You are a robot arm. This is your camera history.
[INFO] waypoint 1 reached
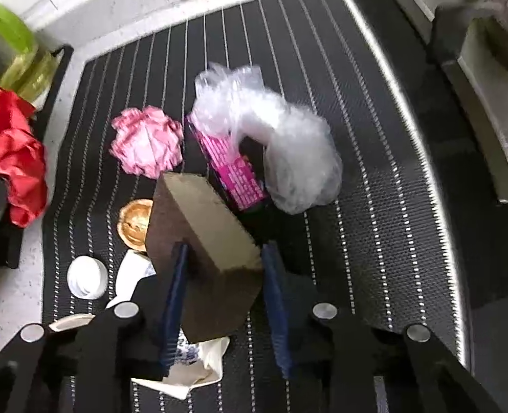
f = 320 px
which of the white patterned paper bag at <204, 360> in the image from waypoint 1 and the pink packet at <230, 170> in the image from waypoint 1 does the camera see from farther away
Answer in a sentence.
Comparing the pink packet at <230, 170> in the image from waypoint 1 and the white patterned paper bag at <204, 360> in the image from waypoint 1, the more distant object is the pink packet.
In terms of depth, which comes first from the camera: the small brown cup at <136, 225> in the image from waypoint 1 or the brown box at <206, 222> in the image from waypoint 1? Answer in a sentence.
The nearer to the camera, of the small brown cup at <136, 225> in the image from waypoint 1 and the brown box at <206, 222> in the image from waypoint 1, is the brown box.
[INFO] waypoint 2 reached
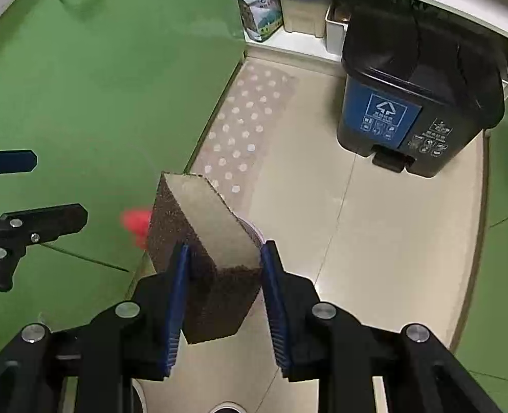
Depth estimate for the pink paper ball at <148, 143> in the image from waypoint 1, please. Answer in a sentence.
The camera sees the pink paper ball at <148, 143> in the image from waypoint 1 at a depth of 195 mm.
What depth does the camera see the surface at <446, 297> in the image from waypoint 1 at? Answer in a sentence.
Looking through the camera, the surface at <446, 297> in the image from waypoint 1 is about 152 mm away.
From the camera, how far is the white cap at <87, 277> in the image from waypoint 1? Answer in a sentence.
From the lens, the white cap at <87, 277> in the image from waypoint 1 is about 206 mm away.
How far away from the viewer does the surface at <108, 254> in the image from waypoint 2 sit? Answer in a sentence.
The surface at <108, 254> in the image from waypoint 2 is at a depth of 661 mm.
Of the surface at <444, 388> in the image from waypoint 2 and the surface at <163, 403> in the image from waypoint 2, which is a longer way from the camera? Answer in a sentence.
Seen from the camera, of the surface at <444, 388> in the image from waypoint 2 and the surface at <163, 403> in the image from waypoint 2 the further one is the surface at <163, 403> in the image from waypoint 2.
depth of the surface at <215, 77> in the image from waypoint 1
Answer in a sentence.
Measured from the camera, the surface at <215, 77> in the image from waypoint 1 is 180 mm away.
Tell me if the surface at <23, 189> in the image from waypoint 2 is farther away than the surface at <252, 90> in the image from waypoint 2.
no
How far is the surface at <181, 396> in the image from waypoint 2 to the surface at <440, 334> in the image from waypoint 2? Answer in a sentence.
Between the surface at <181, 396> in the image from waypoint 2 and the surface at <440, 334> in the image from waypoint 2, the distance is 745 mm.
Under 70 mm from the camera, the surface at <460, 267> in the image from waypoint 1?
no
